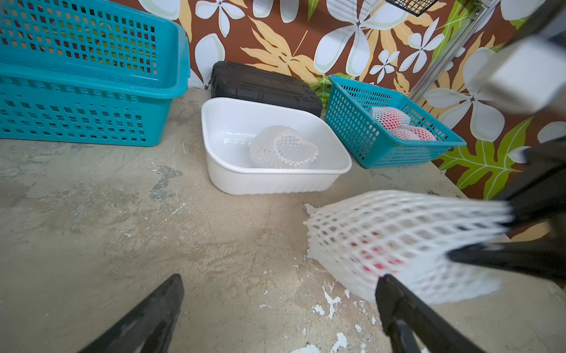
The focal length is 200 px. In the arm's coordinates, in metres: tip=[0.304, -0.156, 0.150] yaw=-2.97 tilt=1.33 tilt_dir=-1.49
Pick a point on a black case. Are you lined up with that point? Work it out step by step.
Black case: at (238, 81)
Going straight down, the gripper lands at: (230, 346)
Error right in the picture ≈ -0.067 m (measured in the arm's xy plane; from this camera angle, the point appears right of the landing spot)
Error up in the picture ≈ 0.366 m
Picture right, in the arm's axes = (cos(yaw), sin(yaw)) = (cos(-2.97), sin(-2.97)) = (-0.985, -0.171)
Picture up, in the arm's axes = (-sin(yaw), cos(yaw)) = (0.171, -0.985)
Move = error right · picture right + error up · picture up = -0.067 · (-0.985, -0.171) + 0.366 · (0.171, -0.985) = (0.129, -0.349) m
Target = tip + move = (0.304, -0.156) + (0.129, -0.349) = (0.433, -0.505) m
Distance to move = √(0.129² + (-0.349)²) = 0.372 m
Lined up (within 0.02 m)? 0.372 ≥ 0.02, so no
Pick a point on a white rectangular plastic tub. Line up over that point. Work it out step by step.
White rectangular plastic tub: at (234, 119)
Going straight down, the gripper lands at: (230, 346)
Error right in the picture ≈ -0.055 m (measured in the arm's xy plane; from this camera angle, the point appears right of the landing spot)
Error up in the picture ≈ 0.294 m
Picture right, in the arm's axes = (cos(yaw), sin(yaw)) = (cos(-2.97), sin(-2.97)) = (-0.985, -0.171)
Picture up, in the arm's axes = (-sin(yaw), cos(yaw)) = (0.171, -0.985)
Move = error right · picture right + error up · picture up = -0.055 · (-0.985, -0.171) + 0.294 · (0.171, -0.985) = (0.104, -0.280) m
Target = tip + move = (0.304, -0.156) + (0.104, -0.280) = (0.408, -0.436) m
Distance to move = √(0.104² + (-0.280)²) = 0.299 m
Already lined up (within 0.02 m)? 0.299 ≥ 0.02, so no
